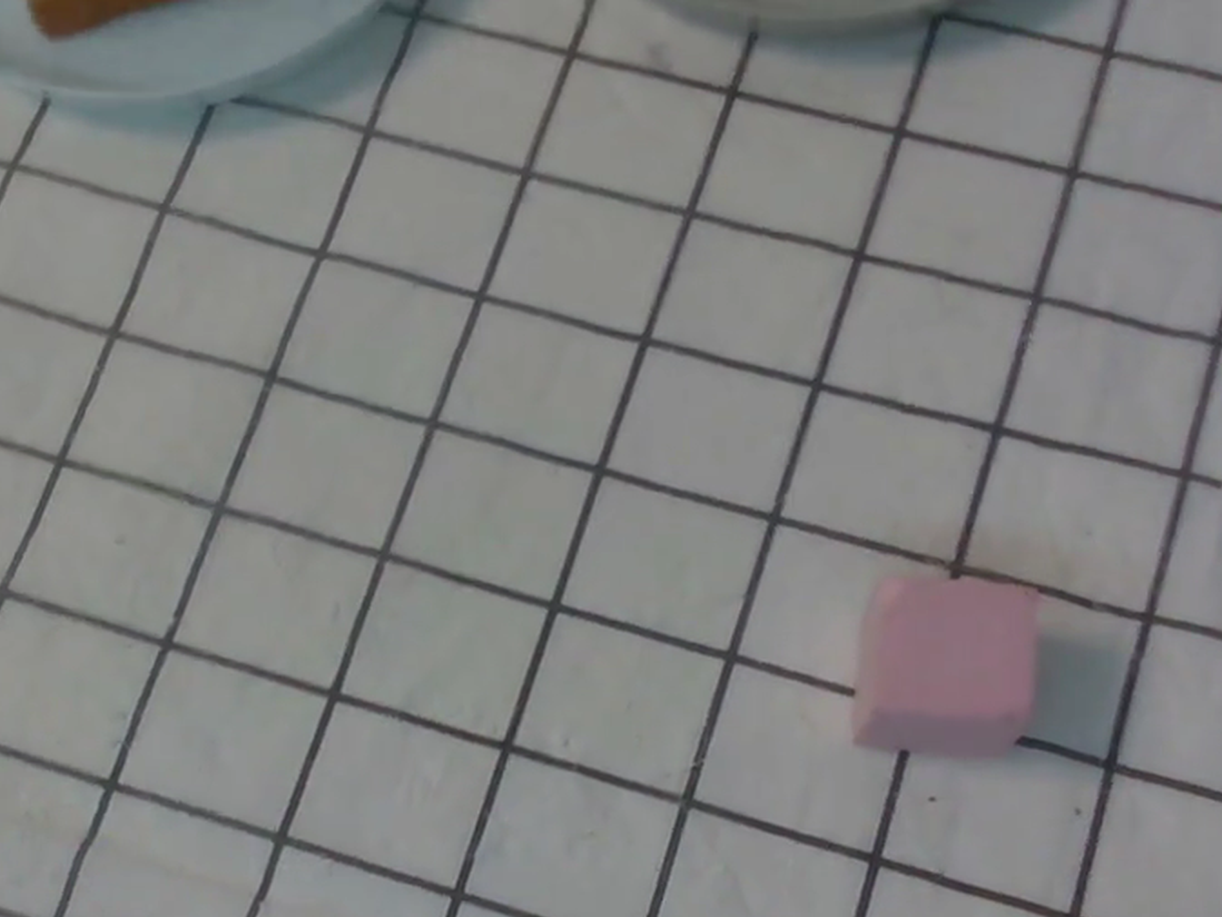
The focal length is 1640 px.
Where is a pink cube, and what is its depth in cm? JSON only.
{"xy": [945, 696], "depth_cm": 38.0}
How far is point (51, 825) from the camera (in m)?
0.432
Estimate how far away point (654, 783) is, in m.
0.418
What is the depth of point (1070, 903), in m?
0.399
